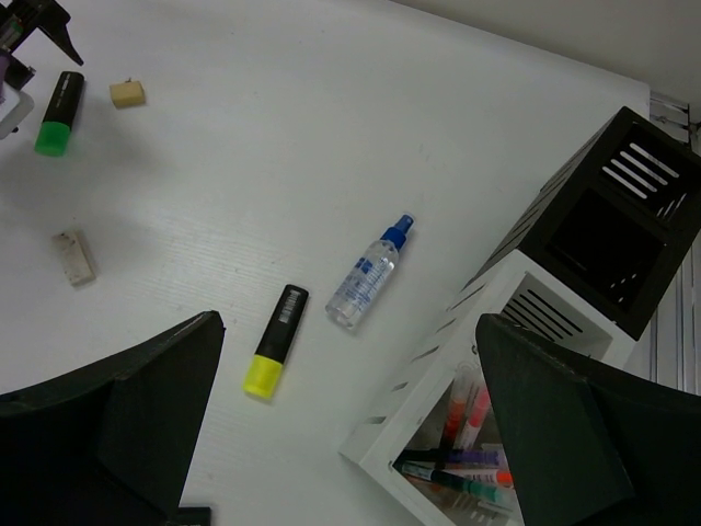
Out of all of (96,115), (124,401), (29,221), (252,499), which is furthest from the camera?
(96,115)

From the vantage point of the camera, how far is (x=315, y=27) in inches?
21.45

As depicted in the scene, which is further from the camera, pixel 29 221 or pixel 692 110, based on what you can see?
pixel 692 110

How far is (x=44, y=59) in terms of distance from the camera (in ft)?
1.583

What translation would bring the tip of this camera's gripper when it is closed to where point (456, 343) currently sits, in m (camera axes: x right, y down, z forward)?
(0.072, 0.033, 0.136)

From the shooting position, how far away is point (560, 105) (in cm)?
54.4

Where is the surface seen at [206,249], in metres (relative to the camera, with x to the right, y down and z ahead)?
(-0.138, -0.012, 0.425)

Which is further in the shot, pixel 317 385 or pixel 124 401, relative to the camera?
pixel 317 385

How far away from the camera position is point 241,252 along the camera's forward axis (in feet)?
1.401

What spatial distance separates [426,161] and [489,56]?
0.196 metres

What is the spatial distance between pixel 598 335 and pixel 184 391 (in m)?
0.295

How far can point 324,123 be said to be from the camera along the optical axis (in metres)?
0.494

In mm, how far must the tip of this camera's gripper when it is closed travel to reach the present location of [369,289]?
257

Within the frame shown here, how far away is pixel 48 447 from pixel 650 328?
54.8 cm

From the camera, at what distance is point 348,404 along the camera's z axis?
0.387m

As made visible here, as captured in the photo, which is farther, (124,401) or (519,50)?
(519,50)

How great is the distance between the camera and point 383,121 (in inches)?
19.85

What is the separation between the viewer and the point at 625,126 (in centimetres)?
37.1

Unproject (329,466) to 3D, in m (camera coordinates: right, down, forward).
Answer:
(-0.015, 0.175, 0.367)

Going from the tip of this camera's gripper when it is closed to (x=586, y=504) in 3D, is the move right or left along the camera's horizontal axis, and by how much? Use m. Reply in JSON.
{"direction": "right", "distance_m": 0.044}

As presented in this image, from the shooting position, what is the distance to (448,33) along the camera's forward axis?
0.568 meters

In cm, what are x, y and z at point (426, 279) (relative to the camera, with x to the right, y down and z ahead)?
(8.1, 1.9, 43.9)

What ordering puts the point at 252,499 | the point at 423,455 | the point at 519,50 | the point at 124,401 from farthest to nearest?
the point at 519,50
the point at 252,499
the point at 423,455
the point at 124,401

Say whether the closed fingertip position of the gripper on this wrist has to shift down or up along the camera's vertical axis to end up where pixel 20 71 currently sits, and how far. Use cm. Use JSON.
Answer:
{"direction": "up", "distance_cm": 15.0}

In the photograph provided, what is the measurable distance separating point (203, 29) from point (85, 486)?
569 mm

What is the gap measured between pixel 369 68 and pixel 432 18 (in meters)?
0.131

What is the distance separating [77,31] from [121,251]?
0.961 feet
